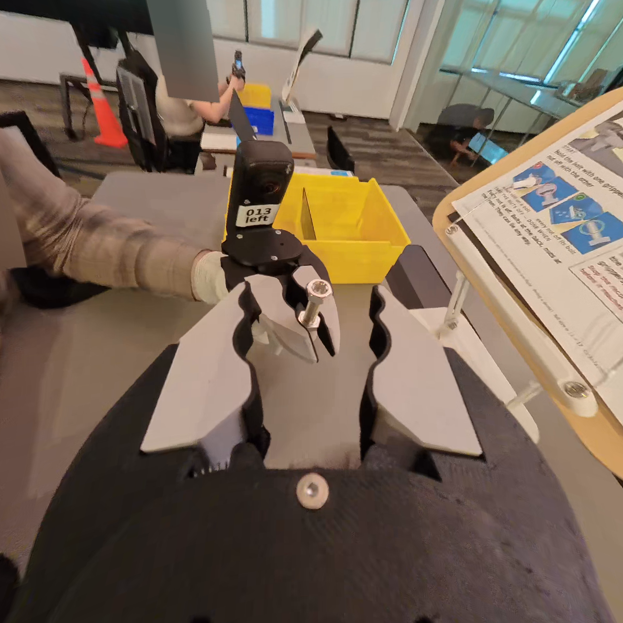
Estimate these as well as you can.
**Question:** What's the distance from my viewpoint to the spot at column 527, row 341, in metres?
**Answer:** 0.217

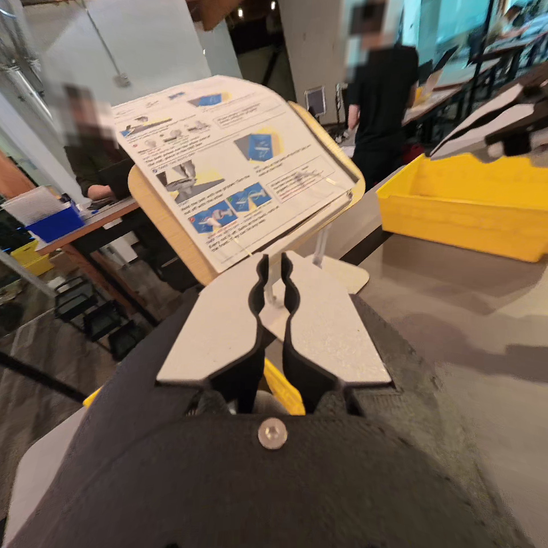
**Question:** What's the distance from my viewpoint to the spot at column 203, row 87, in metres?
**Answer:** 0.446

